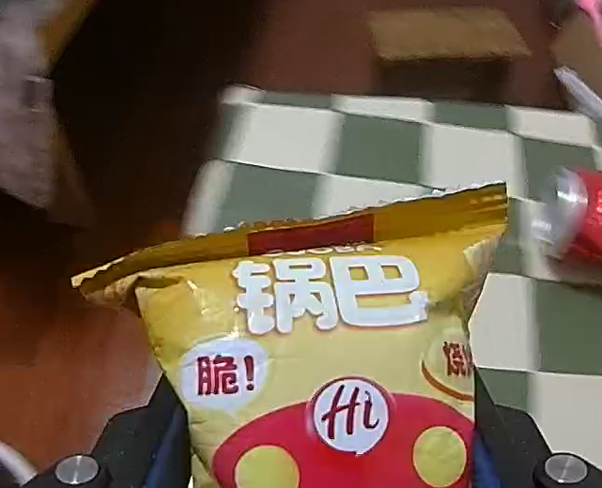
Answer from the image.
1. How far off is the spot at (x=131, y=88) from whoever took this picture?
118 cm from the camera.
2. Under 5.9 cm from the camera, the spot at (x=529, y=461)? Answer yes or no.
No.
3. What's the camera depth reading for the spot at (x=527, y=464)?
8 cm.
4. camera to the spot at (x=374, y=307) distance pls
Depth: 9 cm.
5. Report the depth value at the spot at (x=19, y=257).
92 cm, roughly.
